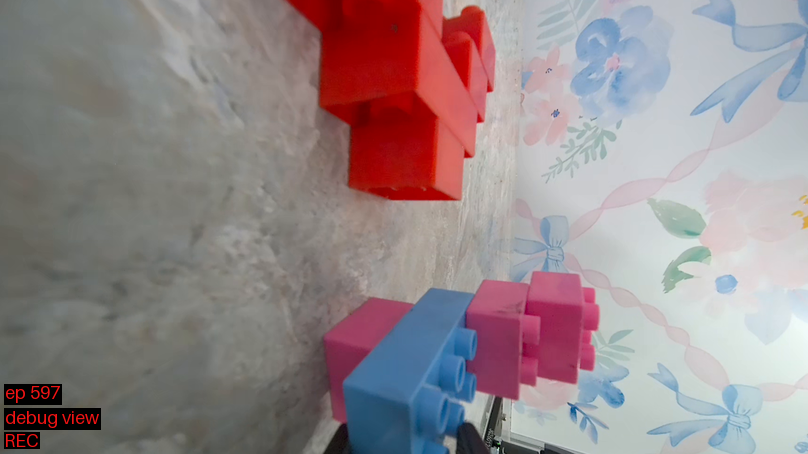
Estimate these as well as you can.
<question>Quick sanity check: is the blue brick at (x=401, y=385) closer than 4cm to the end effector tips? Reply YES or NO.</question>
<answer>YES</answer>
